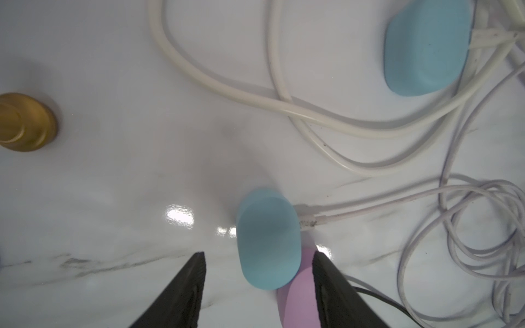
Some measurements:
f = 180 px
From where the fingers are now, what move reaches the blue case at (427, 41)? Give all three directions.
98 mm to the right; 97 mm up; 63 mm forward.
